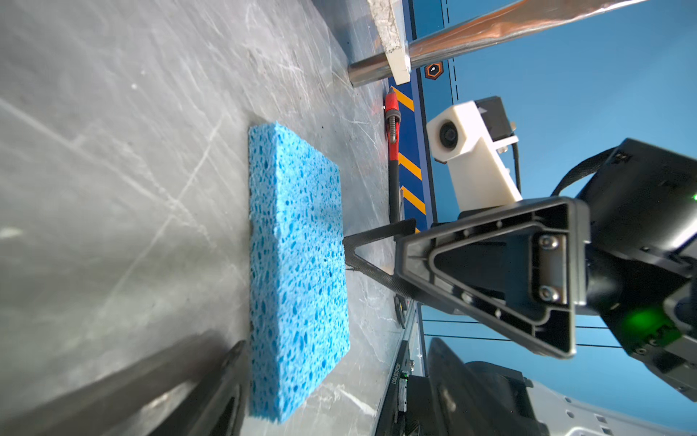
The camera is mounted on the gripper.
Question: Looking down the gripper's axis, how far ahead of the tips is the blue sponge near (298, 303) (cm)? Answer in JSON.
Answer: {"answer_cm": 2.2}

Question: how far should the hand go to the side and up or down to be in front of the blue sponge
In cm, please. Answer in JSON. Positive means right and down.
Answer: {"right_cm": -2.0, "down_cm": -0.1}

